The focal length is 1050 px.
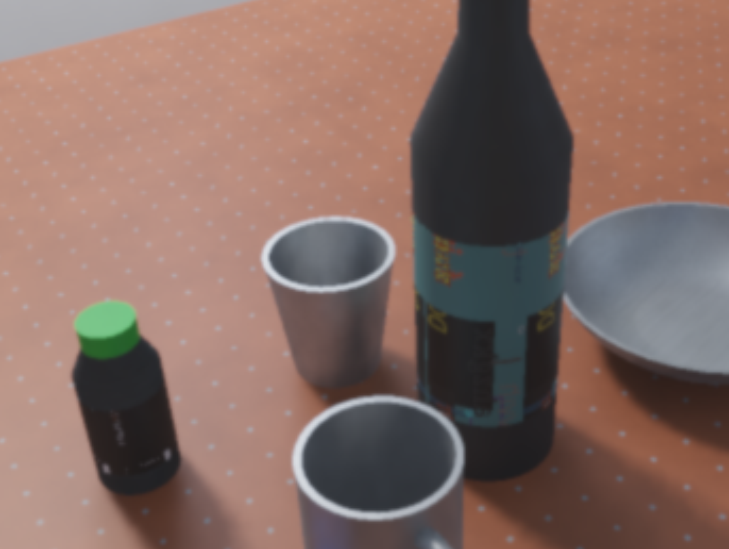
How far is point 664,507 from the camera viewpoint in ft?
1.765

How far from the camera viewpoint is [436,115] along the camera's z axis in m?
0.462

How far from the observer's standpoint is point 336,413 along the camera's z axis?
48.0 cm

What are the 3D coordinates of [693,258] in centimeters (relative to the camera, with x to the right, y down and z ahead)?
(22.2, -1.1, 69.8)

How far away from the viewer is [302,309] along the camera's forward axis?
1.926ft

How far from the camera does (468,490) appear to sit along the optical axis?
0.555 m

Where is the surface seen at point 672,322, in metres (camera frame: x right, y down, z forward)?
(0.194, 0.030, 0.656)

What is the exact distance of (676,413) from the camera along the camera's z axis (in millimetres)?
594

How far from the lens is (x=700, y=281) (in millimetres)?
689

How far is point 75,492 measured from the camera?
1.869 ft

